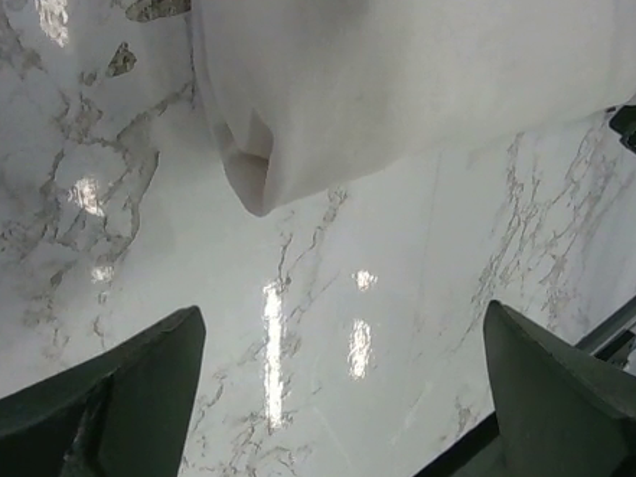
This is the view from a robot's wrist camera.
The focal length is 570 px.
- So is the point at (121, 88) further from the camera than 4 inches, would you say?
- Yes.
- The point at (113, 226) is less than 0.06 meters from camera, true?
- No.
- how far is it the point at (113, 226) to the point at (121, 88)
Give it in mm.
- About 37 millimeters.
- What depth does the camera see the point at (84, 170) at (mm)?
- About 144 millimeters.
